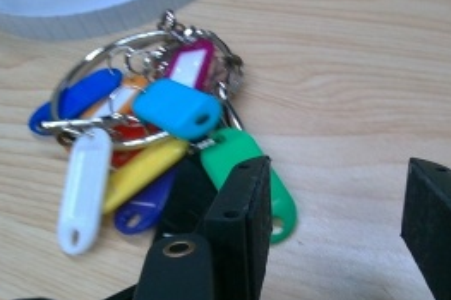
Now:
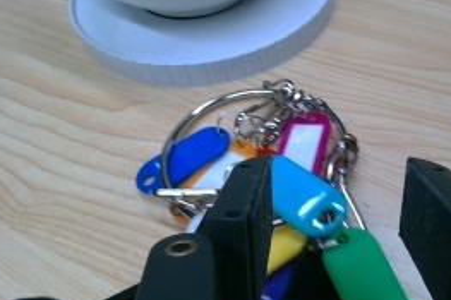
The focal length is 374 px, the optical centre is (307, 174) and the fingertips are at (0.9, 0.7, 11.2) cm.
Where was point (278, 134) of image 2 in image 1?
[167, 64]
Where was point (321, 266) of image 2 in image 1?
[200, 165]
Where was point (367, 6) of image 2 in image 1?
out of view
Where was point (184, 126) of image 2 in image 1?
[77, 71]
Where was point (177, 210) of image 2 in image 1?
[63, 139]
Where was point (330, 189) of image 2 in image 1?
[206, 97]
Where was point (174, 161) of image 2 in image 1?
[66, 101]
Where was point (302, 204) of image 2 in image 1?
[182, 115]
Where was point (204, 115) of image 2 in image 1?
[100, 61]
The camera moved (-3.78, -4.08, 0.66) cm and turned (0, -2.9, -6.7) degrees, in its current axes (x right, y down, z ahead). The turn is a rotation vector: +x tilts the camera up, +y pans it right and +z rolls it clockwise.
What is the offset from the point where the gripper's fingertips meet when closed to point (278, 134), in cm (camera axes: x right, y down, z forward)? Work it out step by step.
Same point in image 1: (167, 64)
Lens distortion: small
With the camera's turn undone = (167, 64) rotated by (0, 2.9, 6.7) degrees = (202, 52)
Disparity in y = 52 - 134 = -82 px
Pixels from centre = 52 - 174 = -122 px
Depth = (focal length * move down - pixels from centre * move ahead) / disparity = (374 * (-4.08) - (-122) * 0.66) / (-82) = (-1525.92 - (-80.52)) / (-82) = -1445.4 / (-82) = 17.6 cm
Right of the camera = (x - centre x) * depth / focal length = (278 - 307) * 17.6 / 374 = -1.4 cm
Down from the camera = (y - centre y) * depth / focal length = (134 - 174) * 17.6 / 374 = -1.9 cm
From the fingertips = (right, down, depth) - fingertips = (-1.4, -1.9, 17.6) - (0.9, 0.7, 11.2) = (-2.3, -2.6, 6.4) cm
Is that point where the fingertips would close? no
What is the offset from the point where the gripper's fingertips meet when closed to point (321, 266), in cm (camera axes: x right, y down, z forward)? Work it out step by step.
Same point in image 1: (200, 165)
Lens distortion: small
With the camera's turn undone = (200, 165) rotated by (0, 2.9, 6.7) degrees = (222, 154)
Disparity in y = 154 - 266 = -112 px
Pixels from centre = 154 - 174 = -20 px
Depth = (focal length * move down - pixels from centre * move ahead) / disparity = (374 * (-4.08) - (-20) * 0.66) / (-112) = (-1525.92 - (-13.2)) / (-112) = -1512.72 / (-112) = 13.5 cm
Right of the camera = (x - centre x) * depth / focal length = (321 - 307) * 13.5 / 374 = 0.5 cm
Down from the camera = (y - centre y) * depth / focal length = (266 - 174) * 13.5 / 374 = 3.3 cm
From the fingertips = (right, down, depth) - fingertips = (0.5, 3.3, 13.5) - (0.9, 0.7, 11.2) = (-0.4, 2.6, 2.3) cm
Is that point where the fingertips would close? no
